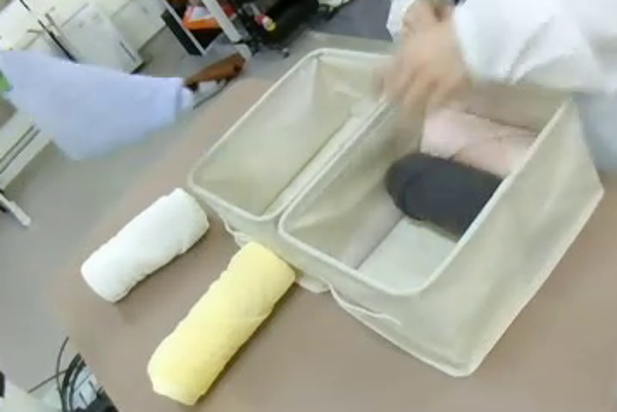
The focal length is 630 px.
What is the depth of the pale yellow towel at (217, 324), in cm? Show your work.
True span: about 7.5 cm
Edges: (193, 305), (242, 344)
Span in pixels = sqrt((242 - 193)^2 + (344 - 305)^2) = 63 px
Depth = focal length * true span / span in pixels = 630 * 7.5 / 63 = 75.0 cm
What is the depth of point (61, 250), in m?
3.027
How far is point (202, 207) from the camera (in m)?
1.013
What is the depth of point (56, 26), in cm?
376.5
